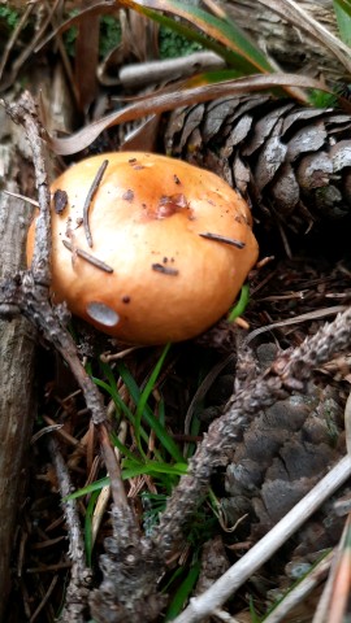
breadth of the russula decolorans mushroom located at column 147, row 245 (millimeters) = 48
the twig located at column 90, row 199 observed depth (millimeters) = 207
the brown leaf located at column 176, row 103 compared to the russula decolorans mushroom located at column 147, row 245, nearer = russula decolorans mushroom
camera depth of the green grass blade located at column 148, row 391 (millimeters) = 203
